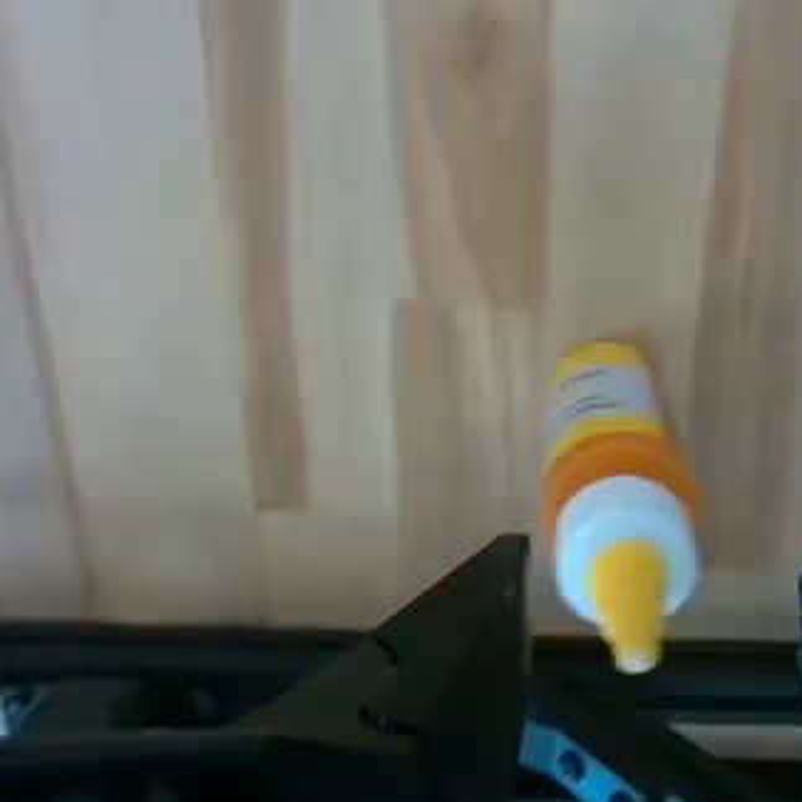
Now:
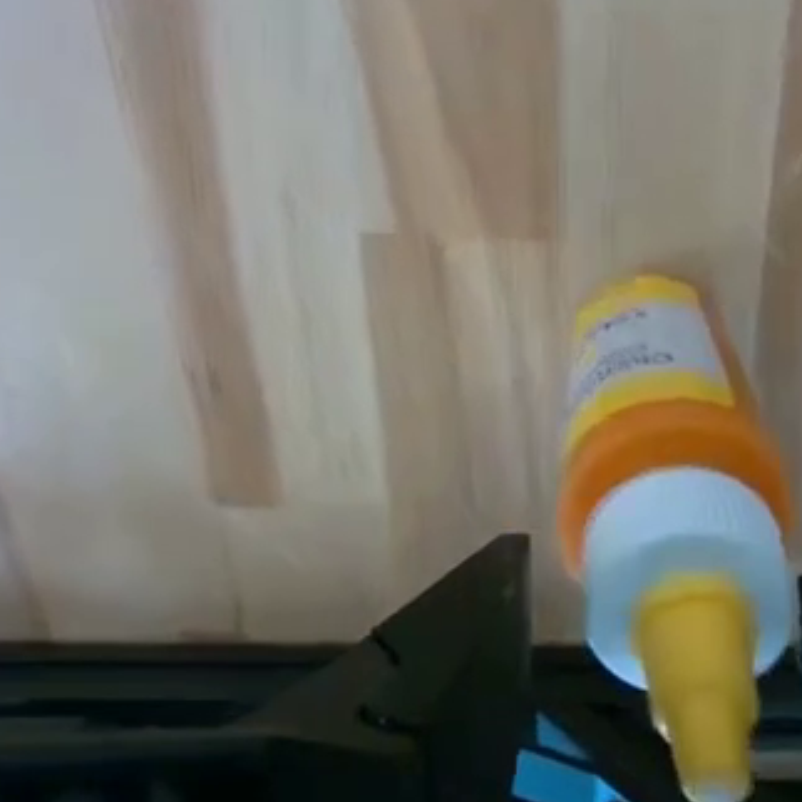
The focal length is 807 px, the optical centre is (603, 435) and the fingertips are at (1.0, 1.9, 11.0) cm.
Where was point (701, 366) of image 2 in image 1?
[645, 413]
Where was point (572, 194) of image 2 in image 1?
[553, 279]
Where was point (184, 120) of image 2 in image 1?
[265, 211]
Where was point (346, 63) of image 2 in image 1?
[391, 175]
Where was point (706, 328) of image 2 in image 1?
[650, 385]
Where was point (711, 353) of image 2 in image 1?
[652, 404]
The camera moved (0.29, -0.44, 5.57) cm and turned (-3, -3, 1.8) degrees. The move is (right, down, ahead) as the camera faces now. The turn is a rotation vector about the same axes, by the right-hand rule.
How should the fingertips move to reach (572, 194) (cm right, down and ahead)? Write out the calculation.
In image 1: (553, 279)
Lens distortion: small
Corrected for the turn = (553, 279) rotated by (3, 3, -1.8) degrees = (589, 236)
Disparity in y = 236 - 194 = 42 px
Pixels from centre = 236 - 435 = -199 px
Depth = (focal length * move down - pixels from centre * move ahead) / disparity = (807 * (-0.44) - (-199) * 5.57) / 42 = (-355.08 - (-1108.43)) / 42 = 753.35 / 42 = 17.9 cm
Right of the camera = (x - centre x) * depth / focal length = (572 - 603) * 17.9 / 807 = -0.7 cm
Down from the camera = (y - centre y) * depth / focal length = (194 - 435) * 17.9 / 807 = -5.3 cm
Offset = (right, down, depth) - fingertips = (-0.7, -5.3, 17.9) - (1.0, 1.9, 11.0) = (-1.7, -7.2, 6.9) cm
Between the fingers? no
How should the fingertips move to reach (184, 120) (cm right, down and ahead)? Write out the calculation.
In image 1: (265, 211)
Lens distortion: small
Corrected for the turn = (265, 211) rotated by (3, 3, -1.8) degrees = (301, 180)
Disparity in x = 301 - 184 = 117 px
Pixels from centre = 301 - 603 = -302 px
Depth = (focal length * move right - pixels from centre * move ahead) / disparity = (807 * 0.29 - (-302) * 5.57) / 117 = (234.03 - (-1682.14)) / 117 = 1916.17 / 117 = 16.4 cm
Right of the camera = (x - centre x) * depth / focal length = (184 - 603) * 16.4 / 807 = -8.5 cm
Down from the camera = (y - centre y) * depth / focal length = (120 - 435) * 16.4 / 807 = -6.4 cm
Offset = (right, down, depth) - fingertips = (-8.5, -6.4, 16.4) - (1.0, 1.9, 11.0) = (-9.5, -8.3, 5.4) cm
Between the fingers? no
